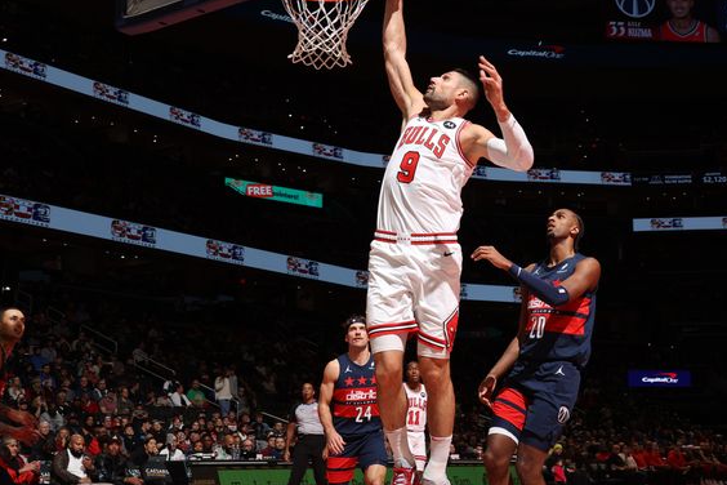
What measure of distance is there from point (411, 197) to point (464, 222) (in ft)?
116

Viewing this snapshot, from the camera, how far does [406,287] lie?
224 inches

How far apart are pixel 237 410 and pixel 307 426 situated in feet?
41.3

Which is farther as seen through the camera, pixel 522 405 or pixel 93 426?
pixel 93 426

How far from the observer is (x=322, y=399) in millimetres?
9691

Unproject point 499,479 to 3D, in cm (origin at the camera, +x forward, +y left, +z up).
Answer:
(653, -88, -154)

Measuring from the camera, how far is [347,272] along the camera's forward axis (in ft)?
113

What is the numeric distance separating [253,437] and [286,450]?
562 cm

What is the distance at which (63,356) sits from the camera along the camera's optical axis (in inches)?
958

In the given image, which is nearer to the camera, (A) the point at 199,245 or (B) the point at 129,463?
(B) the point at 129,463

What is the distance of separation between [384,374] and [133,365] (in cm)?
2230

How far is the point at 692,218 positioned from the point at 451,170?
36406 mm

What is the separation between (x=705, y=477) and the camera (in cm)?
2924

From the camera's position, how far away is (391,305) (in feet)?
18.6

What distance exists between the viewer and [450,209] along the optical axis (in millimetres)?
5807

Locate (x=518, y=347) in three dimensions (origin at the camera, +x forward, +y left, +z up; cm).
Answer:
(712, -111, -75)

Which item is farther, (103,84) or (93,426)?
(103,84)

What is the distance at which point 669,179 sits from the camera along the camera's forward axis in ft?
130

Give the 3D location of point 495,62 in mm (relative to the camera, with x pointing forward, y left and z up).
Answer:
(37453, -4984, 6784)

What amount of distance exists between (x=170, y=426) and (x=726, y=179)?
27114 mm

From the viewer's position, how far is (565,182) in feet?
128

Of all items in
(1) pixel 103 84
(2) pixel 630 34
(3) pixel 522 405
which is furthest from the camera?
(2) pixel 630 34

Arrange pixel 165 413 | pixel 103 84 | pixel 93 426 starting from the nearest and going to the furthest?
pixel 93 426
pixel 165 413
pixel 103 84
